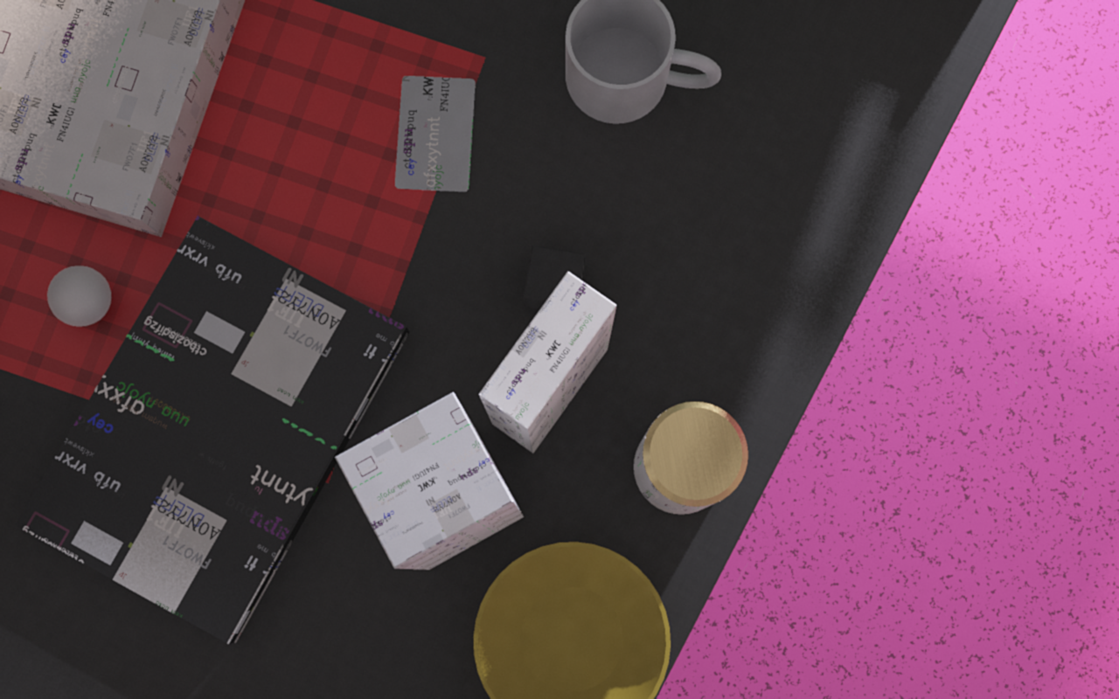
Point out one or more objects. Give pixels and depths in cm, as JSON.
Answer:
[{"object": "ball", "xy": [79, 295], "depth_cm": 99.3}, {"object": "card", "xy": [434, 134], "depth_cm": 105.3}]

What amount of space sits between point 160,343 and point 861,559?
927 mm

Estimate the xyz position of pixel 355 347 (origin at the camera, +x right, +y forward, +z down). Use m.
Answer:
(-0.143, 1.005, -0.002)

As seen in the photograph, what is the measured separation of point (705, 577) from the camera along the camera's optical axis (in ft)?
3.297

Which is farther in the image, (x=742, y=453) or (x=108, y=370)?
(x=108, y=370)

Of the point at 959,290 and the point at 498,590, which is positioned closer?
the point at 498,590

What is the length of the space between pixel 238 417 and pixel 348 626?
16.5cm

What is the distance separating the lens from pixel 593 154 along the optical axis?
1.052 m

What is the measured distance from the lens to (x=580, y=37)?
1048 mm

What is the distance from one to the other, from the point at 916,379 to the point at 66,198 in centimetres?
102.8

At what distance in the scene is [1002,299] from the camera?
169.0 cm

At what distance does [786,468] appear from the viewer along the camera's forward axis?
5.444ft

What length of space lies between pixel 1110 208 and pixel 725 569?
24.86 inches

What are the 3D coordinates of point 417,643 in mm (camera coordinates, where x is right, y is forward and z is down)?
(-99, 998, 205)

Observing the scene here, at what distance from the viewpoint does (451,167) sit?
104.9 cm

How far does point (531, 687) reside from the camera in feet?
3.232

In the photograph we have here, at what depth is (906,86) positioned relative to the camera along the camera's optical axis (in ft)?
3.478
